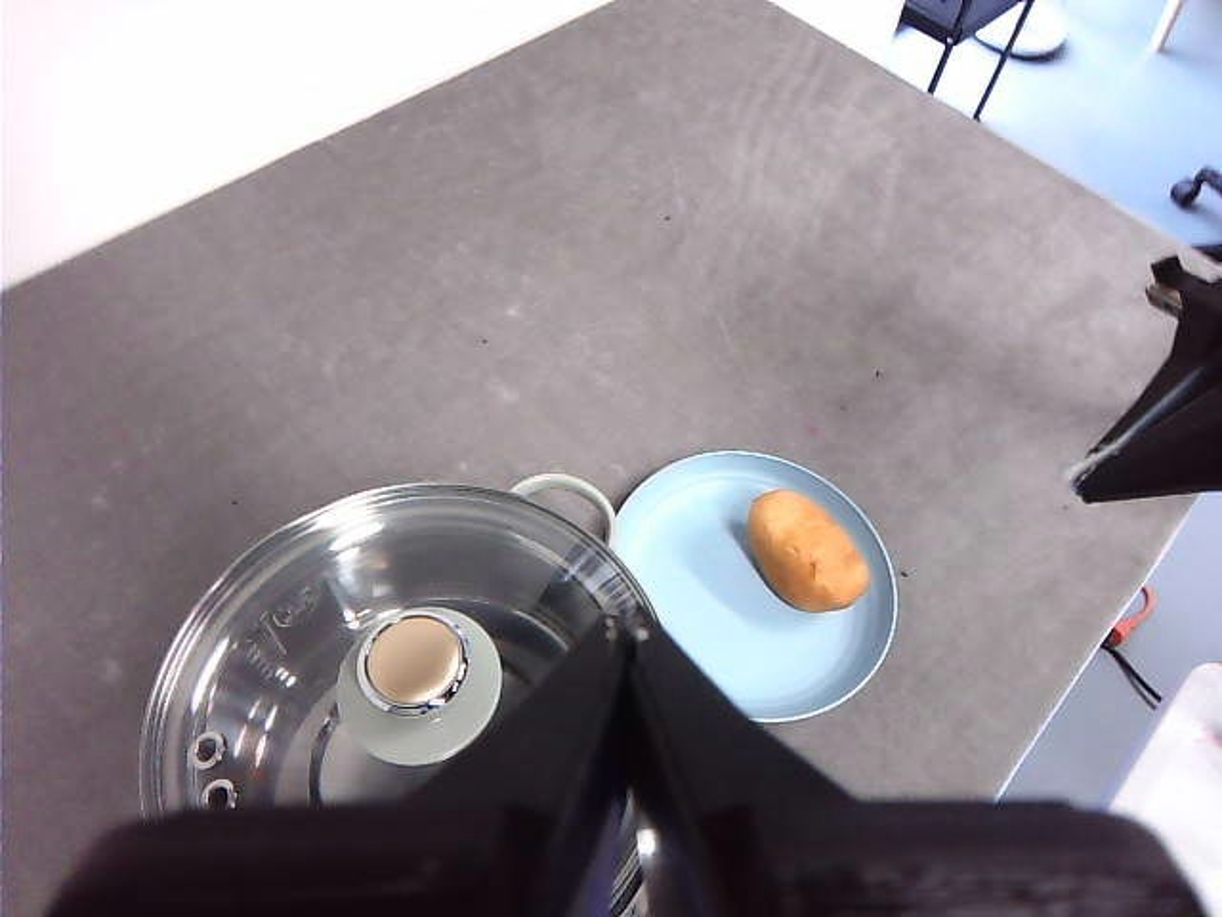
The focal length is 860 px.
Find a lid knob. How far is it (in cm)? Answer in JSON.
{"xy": [417, 669], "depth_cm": 36.7}
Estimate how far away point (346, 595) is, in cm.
45.5
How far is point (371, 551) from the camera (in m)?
0.464
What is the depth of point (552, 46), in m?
0.959
